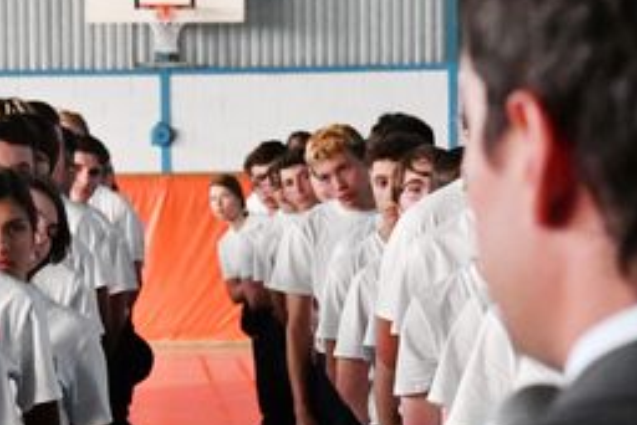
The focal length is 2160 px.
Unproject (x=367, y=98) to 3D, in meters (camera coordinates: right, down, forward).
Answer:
(0.52, -1.24, 23.63)

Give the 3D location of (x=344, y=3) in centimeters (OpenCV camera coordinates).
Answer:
(28, -227, 2373)

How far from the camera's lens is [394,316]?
7005 millimetres

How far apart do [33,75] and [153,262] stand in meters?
2.52

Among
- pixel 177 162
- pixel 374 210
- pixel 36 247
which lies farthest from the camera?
pixel 177 162

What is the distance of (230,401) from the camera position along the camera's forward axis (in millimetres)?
17643

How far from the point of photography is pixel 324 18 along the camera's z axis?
23.7 meters

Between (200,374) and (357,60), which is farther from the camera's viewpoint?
(357,60)

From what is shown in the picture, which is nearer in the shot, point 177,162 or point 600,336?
point 600,336

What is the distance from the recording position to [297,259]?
11032 millimetres

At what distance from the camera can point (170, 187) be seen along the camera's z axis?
22.4 m

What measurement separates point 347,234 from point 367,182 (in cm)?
40

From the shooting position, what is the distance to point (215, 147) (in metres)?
23.5

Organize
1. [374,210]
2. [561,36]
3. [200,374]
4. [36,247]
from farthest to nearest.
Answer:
[200,374] > [374,210] > [36,247] > [561,36]

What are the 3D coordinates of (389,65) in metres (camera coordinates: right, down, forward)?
(0.76, -1.59, 23.68)

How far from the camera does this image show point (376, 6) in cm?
2378

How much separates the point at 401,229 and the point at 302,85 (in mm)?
16425

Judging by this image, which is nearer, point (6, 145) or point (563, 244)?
point (563, 244)

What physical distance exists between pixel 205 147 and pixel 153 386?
17.0 feet

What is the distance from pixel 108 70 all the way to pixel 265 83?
1.70 metres

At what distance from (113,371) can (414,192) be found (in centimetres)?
217

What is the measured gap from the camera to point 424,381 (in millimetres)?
6296

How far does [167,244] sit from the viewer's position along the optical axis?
2244 centimetres
